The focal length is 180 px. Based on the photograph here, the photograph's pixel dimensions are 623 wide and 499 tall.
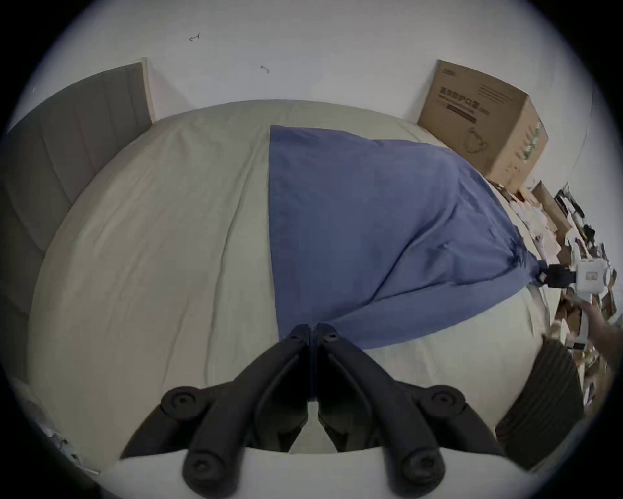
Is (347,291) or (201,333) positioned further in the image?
(347,291)

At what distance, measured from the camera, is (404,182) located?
0.281 meters

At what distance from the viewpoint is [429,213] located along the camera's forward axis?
24.0cm

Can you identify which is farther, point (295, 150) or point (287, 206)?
point (295, 150)

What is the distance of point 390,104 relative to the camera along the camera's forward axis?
78.1 cm

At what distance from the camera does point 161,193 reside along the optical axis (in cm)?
21.1

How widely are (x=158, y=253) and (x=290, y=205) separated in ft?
0.534

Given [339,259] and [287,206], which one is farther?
[287,206]

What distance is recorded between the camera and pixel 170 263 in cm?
15.0

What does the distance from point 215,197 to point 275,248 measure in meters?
0.119

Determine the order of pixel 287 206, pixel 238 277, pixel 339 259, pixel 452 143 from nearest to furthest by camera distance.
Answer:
1. pixel 238 277
2. pixel 339 259
3. pixel 287 206
4. pixel 452 143

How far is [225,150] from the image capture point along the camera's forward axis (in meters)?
0.297

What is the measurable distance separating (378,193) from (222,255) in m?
0.221

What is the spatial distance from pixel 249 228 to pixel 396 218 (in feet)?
0.591

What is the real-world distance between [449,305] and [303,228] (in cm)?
18.2

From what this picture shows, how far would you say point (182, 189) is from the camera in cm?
21.8

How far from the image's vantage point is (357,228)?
0.206 metres

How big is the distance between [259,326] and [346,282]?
8.4 cm

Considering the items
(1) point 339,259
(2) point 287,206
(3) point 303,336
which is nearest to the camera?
(3) point 303,336

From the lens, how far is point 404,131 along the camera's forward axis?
1.953 feet

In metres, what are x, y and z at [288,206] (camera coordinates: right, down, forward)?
(-0.027, -0.052, 0.214)

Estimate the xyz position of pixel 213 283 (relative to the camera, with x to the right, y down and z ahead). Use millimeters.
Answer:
(-86, 29, 146)

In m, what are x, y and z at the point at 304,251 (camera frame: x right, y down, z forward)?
(-0.007, 0.001, 0.177)
